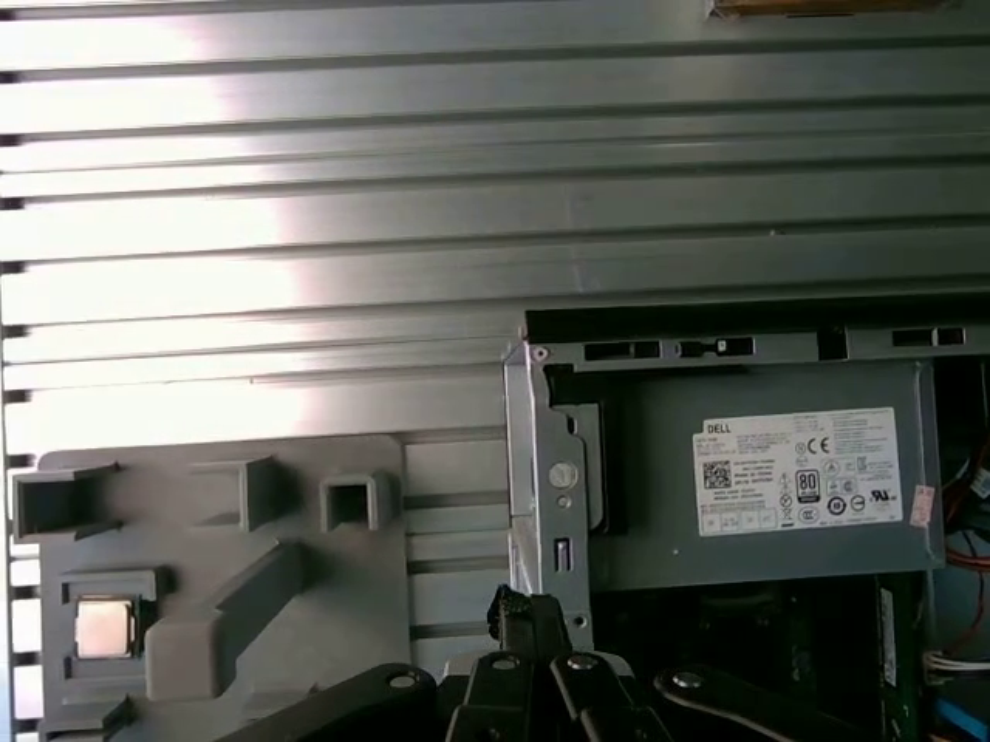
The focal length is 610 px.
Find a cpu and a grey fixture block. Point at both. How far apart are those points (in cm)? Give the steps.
Cpu: pixel (102, 626), depth ~ 35.0 cm
Grey fixture block: pixel (201, 510), depth ~ 36.8 cm
Difference across the image ~ 8.1 cm
Depth difference = 36.8 - 35.0 = 1.8 cm
Straight-line distance = sqrt(difference across the image**2 + depth difference**2) = sqrt(8.1**2 + 1.8**2) = 8.3 cm
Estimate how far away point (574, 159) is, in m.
0.388
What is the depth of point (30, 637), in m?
0.368
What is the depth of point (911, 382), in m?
0.228
